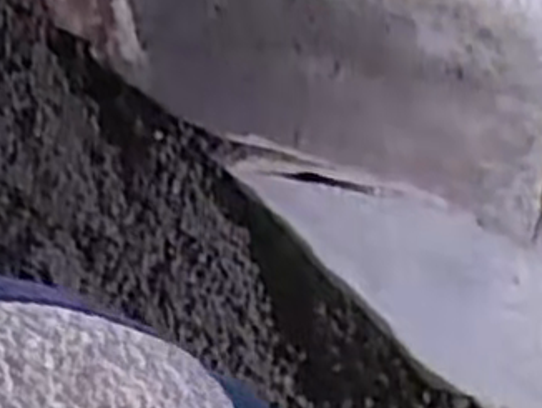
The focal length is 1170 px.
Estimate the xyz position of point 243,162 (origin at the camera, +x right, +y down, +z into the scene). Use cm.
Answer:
(-2.3, -3.6, 101.7)

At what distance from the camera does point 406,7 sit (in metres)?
0.81

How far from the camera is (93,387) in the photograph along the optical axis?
0.694 feet

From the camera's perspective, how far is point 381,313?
110.8 cm

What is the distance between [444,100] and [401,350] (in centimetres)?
33.8

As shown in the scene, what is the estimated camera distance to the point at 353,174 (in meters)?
0.99

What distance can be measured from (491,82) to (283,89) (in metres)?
0.18

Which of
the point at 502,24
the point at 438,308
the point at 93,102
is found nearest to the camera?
the point at 502,24

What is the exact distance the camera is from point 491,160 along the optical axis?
0.90 metres

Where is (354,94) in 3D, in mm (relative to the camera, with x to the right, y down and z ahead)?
(66, -86, 910)

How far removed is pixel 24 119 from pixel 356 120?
27.4 cm

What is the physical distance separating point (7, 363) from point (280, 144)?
78.9 cm

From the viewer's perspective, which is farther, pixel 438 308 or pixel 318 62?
pixel 438 308

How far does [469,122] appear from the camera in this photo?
2.889 ft

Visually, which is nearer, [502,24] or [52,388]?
[52,388]

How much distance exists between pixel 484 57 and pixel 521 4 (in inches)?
2.81

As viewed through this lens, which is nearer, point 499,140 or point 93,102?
point 499,140

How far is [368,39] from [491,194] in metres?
0.17

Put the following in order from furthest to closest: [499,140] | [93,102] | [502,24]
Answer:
[93,102] → [499,140] → [502,24]

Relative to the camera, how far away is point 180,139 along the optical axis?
101.3 cm

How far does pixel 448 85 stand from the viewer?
858 millimetres

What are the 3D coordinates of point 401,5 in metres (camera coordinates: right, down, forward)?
(0.091, -0.138, 0.809)

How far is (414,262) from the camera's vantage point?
105.4 cm
